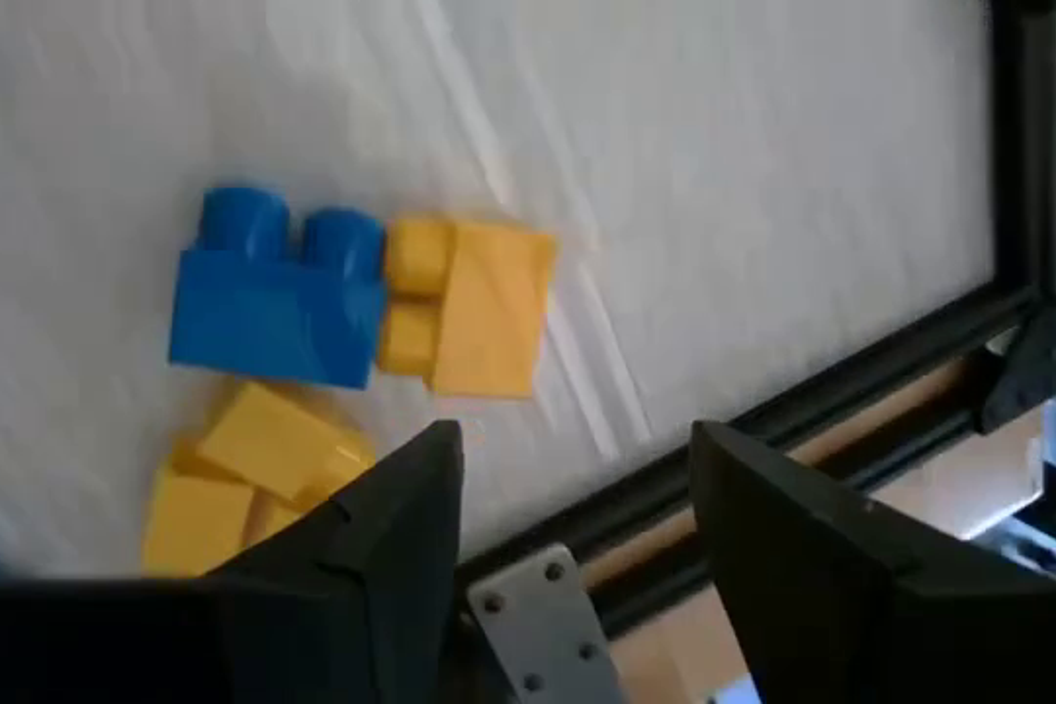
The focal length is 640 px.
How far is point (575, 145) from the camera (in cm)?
25.4
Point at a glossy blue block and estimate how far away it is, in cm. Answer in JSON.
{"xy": [278, 311], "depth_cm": 20.8}
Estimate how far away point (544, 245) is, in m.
0.232
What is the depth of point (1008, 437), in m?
0.383
